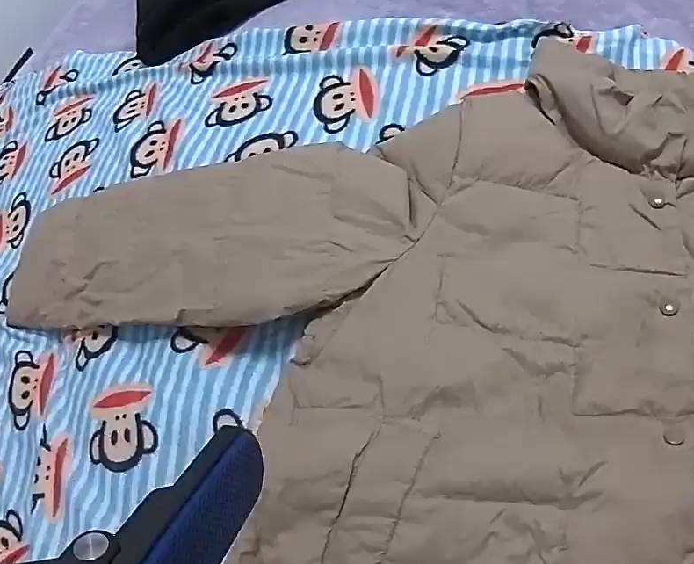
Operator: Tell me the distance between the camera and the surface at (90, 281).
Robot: 48.8 cm
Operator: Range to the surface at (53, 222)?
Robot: 53.7 cm
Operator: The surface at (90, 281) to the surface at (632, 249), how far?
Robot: 48.4 cm
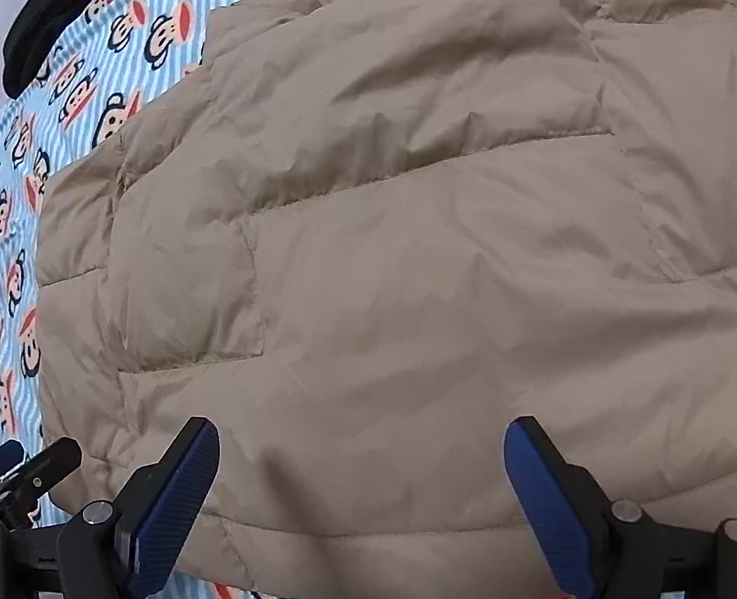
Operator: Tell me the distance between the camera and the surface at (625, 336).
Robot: 11.1 cm
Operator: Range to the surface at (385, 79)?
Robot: 14.9 cm
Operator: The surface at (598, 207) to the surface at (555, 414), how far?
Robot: 6.4 cm
